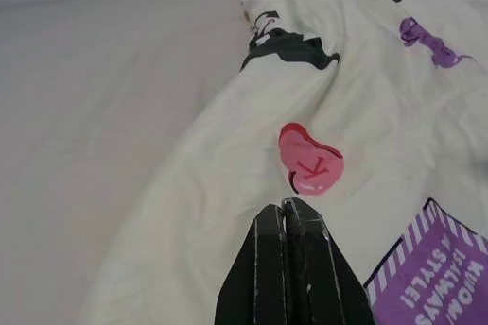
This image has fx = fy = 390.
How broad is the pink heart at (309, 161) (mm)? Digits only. 56
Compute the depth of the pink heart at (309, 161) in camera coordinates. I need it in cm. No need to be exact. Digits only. 33
